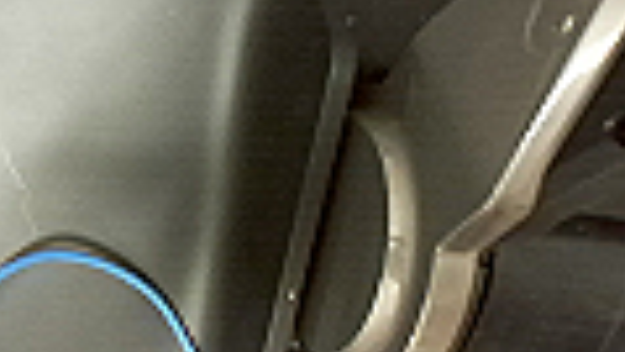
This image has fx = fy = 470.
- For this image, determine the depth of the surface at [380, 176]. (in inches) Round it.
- 7 inches
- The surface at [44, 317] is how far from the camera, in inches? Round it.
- 7 inches
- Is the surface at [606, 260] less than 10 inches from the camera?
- yes
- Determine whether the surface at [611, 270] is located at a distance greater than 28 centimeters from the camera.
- no
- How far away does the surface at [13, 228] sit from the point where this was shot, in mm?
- 180 millimeters
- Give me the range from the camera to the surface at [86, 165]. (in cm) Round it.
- 19 centimeters
